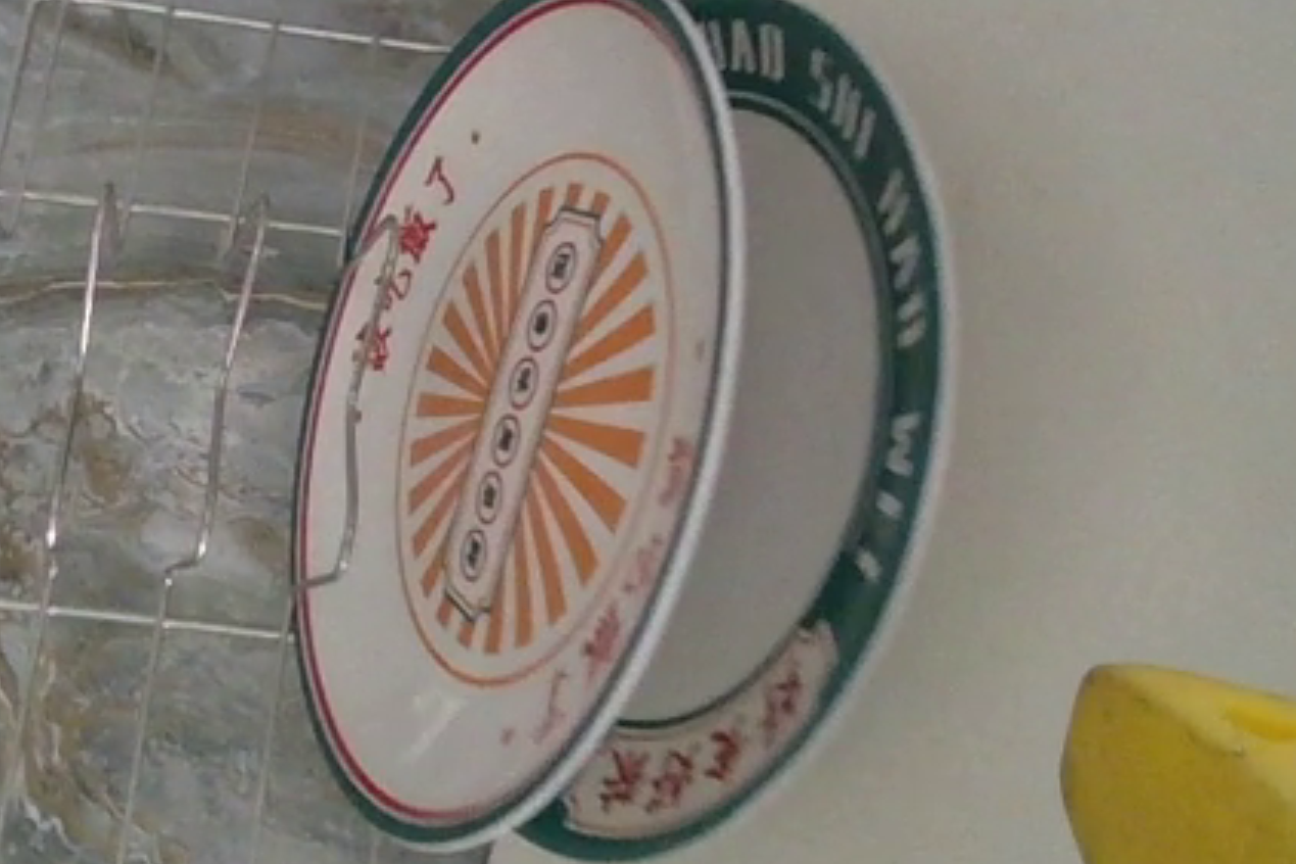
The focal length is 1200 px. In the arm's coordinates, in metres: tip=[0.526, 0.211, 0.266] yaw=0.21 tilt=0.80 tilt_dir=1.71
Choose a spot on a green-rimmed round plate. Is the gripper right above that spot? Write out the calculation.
Green-rimmed round plate: pixel (831, 433)
Going straight down, the gripper lands at: (474, 729)
Gap right in the image ~ 0.062 m
Gap up in the image ~ 0.047 m
Image right, in the arm's axes = (cos(yaw), sin(yaw)) = (cos(0.21), sin(0.21)) = (0.978, 0.208)
Image up, in the arm's axes = (-sin(yaw), cos(yaw)) = (-0.208, 0.978)
Move = gap right * image right + gap up * image up = 0.062 * (0.978, 0.208) + 0.047 * (-0.208, 0.978) = (0.051, 0.059) m
Target = tip + move = (0.526, 0.211) + (0.051, 0.059) = (0.577, 0.270) m
Distance to move = sqrt(0.051**2 + 0.059**2) = 0.078 m
Lined up (within 0.02 m)? 0.078 >= 0.02, so no
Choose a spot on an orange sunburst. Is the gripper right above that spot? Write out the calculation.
Orange sunburst: pixel (516, 418)
Going straight down, the gripper lands at: (474, 729)
Gap right in the image ~ 0.010 m
Gap up in the image ~ 0.060 m
Image right, in the arm's axes = (cos(yaw), sin(yaw)) = (cos(0.21), sin(0.21)) = (0.978, 0.208)
Image up, in the arm's axes = (-sin(yaw), cos(yaw)) = (-0.208, 0.978)
Move = gap right * image right + gap up * image up = 0.010 * (0.978, 0.208) + 0.060 * (-0.208, 0.978) = (-0.003, 0.061) m
Target = tip + move = (0.526, 0.211) + (-0.003, 0.061) = (0.523, 0.272) m
Distance to move = sqrt((-0.003)**2 + 0.061**2) = 0.061 m
Lined up (within 0.02 m)? 0.061 >= 0.02, so no
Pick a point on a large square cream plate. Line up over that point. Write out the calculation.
Large square cream plate: pixel (1184, 280)
Going straight down, the gripper lands at: (474, 729)
Gap right in the image ~ 0.103 m
Gap up in the image ~ 0.059 m
Image right, in the arm's axes = (cos(yaw), sin(yaw)) = (cos(0.21), sin(0.21)) = (0.978, 0.208)
Image up, in the arm's axes = (-sin(yaw), cos(yaw)) = (-0.208, 0.978)
Move = gap right * image right + gap up * image up = 0.103 * (0.978, 0.208) + 0.059 * (-0.208, 0.978) = (0.088, 0.079) m
Target = tip + move = (0.526, 0.211) + (0.088, 0.079) = (0.614, 0.290) m
Distance to move = sqrt(0.088**2 + 0.079**2) = 0.118 m
Lined up to begin with (within 0.02 m)? 0.118 >= 0.02, so no
